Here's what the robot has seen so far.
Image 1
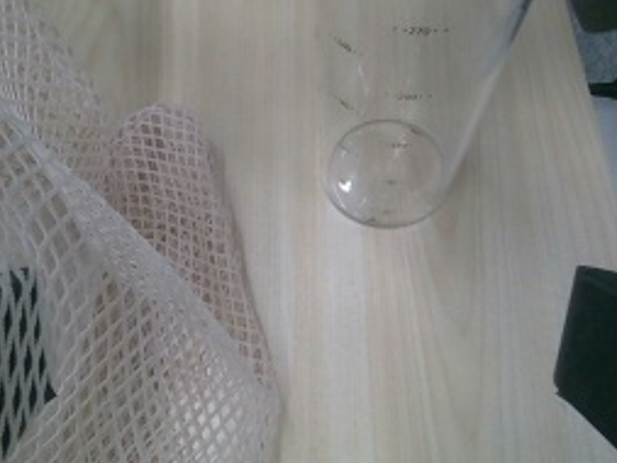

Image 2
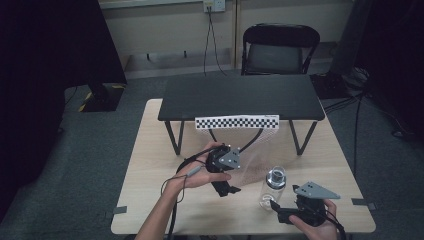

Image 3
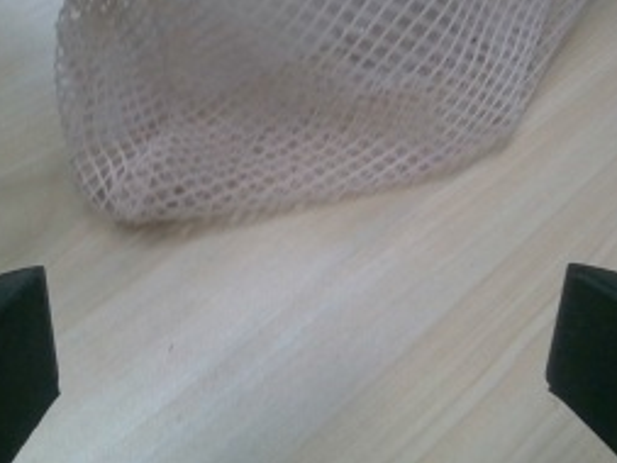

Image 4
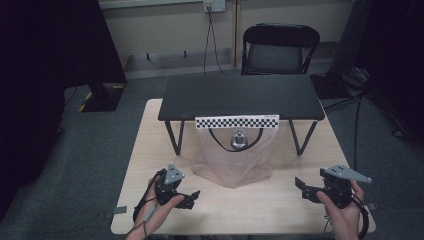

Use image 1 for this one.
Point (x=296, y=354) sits 218 mm from the camera.
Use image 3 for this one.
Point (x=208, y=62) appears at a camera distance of 194 mm.
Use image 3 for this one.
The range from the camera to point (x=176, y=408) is 171 mm.
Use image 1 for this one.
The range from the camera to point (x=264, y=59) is 277 mm.
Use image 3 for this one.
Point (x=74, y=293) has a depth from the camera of 188 mm.
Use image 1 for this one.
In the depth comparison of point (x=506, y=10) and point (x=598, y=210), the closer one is point (x=506, y=10).
